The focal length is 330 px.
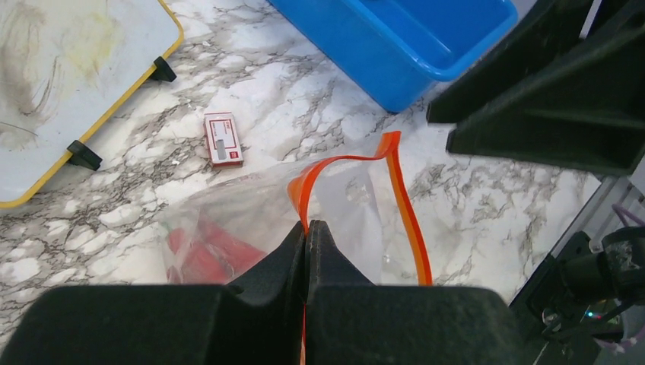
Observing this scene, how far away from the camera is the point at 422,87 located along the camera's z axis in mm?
467

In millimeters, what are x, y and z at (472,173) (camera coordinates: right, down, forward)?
(240, -21, 536)

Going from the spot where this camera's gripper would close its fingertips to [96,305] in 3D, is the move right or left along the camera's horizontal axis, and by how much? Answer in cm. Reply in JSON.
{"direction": "left", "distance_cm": 1.6}

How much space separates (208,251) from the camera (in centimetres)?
34.7

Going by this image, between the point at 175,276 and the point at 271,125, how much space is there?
9.00 inches

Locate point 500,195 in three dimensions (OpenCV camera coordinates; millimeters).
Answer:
(284, 15, 533)

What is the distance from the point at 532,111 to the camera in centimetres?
14.7

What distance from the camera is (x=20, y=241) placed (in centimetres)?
31.2

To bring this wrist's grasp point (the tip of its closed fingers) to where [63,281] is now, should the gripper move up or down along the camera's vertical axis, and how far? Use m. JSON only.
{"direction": "down", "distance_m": 0.072}

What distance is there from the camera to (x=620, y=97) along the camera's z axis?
142 millimetres

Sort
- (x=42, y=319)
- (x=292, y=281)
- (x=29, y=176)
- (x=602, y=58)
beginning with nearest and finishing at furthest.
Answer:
1. (x=42, y=319)
2. (x=292, y=281)
3. (x=602, y=58)
4. (x=29, y=176)

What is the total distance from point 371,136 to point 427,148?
0.319ft

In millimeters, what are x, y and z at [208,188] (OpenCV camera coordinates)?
(-138, 3, 388)

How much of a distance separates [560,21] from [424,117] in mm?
391

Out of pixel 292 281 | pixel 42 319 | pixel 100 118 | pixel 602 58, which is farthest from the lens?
pixel 100 118

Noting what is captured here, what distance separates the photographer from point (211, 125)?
1.348ft

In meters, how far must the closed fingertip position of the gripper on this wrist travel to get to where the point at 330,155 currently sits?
0.322

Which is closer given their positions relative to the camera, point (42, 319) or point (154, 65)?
point (42, 319)

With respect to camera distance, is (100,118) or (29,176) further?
(100,118)

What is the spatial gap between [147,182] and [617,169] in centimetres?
40.2

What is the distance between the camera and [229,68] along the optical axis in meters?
0.476

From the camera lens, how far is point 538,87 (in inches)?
5.56

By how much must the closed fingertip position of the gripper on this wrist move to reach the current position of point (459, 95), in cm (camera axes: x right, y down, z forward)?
(8.5, -7.1, 4.0)

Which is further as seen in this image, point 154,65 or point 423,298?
point 154,65

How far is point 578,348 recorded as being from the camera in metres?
0.446

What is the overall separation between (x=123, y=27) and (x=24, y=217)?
230mm

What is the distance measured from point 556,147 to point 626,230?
373 mm
